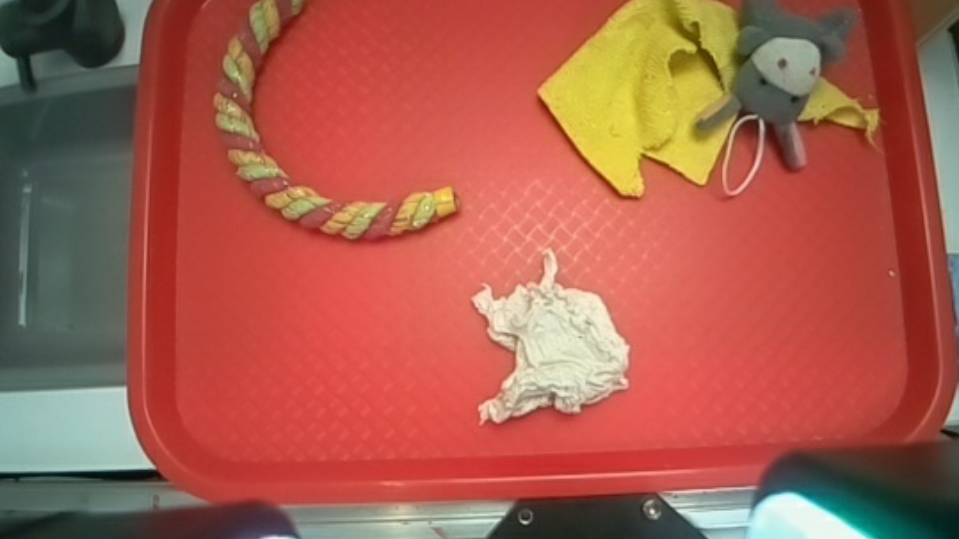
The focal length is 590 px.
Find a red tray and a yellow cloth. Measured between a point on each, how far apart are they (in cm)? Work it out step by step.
Red tray: at (196, 413), depth ≈ 29.1 cm
Yellow cloth: at (650, 91), depth ≈ 29.1 cm
Gap in the image plane ≈ 28.1 cm
Depth gap = 29.1 − 29.1 = 0.0 cm
Straight-line distance = √(gap in the image plane² + depth gap²) = √(28.1² + 0.0²) = 28.1 cm
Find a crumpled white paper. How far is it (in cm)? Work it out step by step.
Position in the image: (552, 351)
Opposite edges: (541, 275), (557, 410)
Size in the image = √((557 − 541)² + (410 − 275)²) = 136 px
Actual size ≈ 6.3 cm
Distance = focal length × actual size ÷ size in the image = 590 × 6.3 ÷ 136 = 27.3 cm
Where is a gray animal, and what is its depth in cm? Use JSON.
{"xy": [778, 73], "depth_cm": 27.1}
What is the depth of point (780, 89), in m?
0.277
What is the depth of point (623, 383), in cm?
27.9
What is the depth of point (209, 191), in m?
0.303
